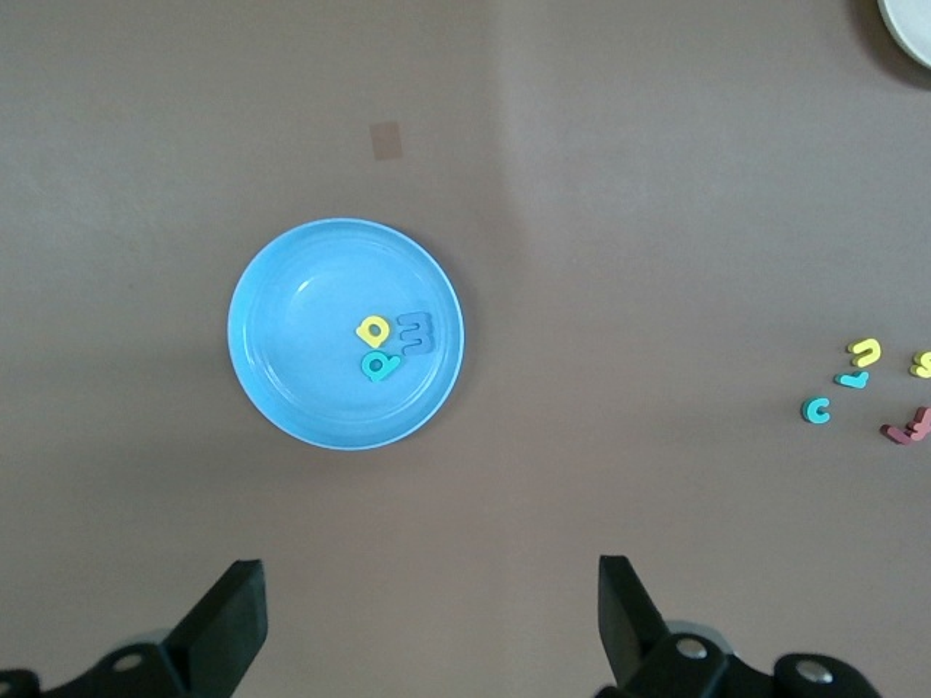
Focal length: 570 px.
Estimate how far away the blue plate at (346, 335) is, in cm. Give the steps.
Actual span ≈ 19.6 cm
Edge pixels: (229, 333), (463, 333)
Apparent span = 463 - 229 = 234 px
Distance = focal length × actual span / apparent span = 570 × 19.6 / 234 = 47.7 cm
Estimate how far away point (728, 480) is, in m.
0.541
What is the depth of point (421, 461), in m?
0.524
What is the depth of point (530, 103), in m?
0.471
